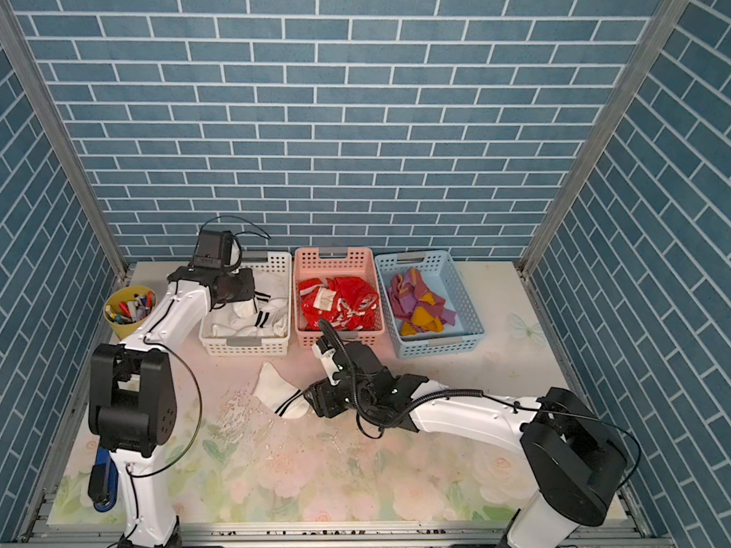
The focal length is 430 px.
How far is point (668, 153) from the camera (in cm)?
78.9
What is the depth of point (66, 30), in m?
0.797
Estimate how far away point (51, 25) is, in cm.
79.1
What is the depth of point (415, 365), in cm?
103.0
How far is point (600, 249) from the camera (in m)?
0.971
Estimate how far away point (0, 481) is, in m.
0.780
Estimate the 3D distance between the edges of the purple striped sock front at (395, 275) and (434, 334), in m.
0.178
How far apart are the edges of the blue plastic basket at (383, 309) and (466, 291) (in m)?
0.239
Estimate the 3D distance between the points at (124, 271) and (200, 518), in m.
0.749
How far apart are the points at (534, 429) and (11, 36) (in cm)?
106.1
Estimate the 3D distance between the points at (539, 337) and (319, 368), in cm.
57.2
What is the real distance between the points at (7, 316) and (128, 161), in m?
0.440
